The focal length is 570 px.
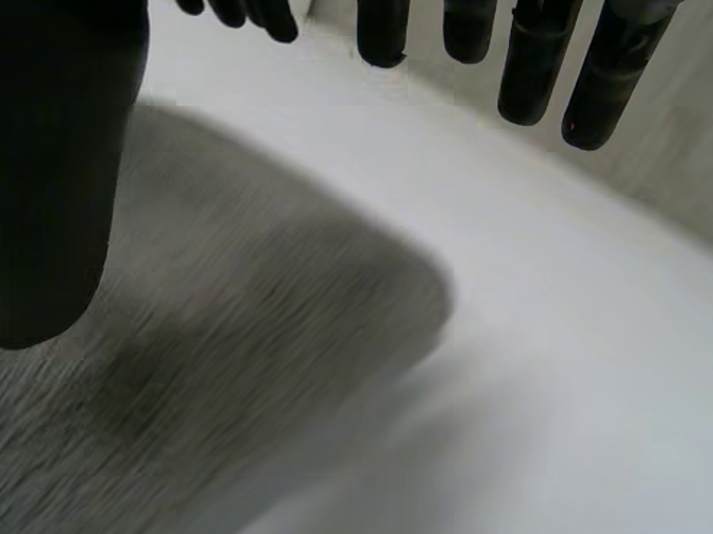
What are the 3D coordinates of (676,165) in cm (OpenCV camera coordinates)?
(35.3, -11.2, 62.3)

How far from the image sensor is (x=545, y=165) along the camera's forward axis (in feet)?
2.217

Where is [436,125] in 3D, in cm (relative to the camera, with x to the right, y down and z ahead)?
(9.6, -17.1, 68.8)

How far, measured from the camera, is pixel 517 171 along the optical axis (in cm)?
64.4

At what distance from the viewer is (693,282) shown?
543 mm

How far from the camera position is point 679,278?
53.9cm

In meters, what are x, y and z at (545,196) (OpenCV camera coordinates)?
(0.204, -0.076, 0.612)

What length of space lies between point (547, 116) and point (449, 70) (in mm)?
163

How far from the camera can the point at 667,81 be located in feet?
2.014

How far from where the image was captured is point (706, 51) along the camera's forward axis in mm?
585

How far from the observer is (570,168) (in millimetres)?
695

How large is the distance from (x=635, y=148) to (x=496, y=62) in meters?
0.210

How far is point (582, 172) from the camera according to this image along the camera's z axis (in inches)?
27.18

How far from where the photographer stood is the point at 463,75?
777 millimetres
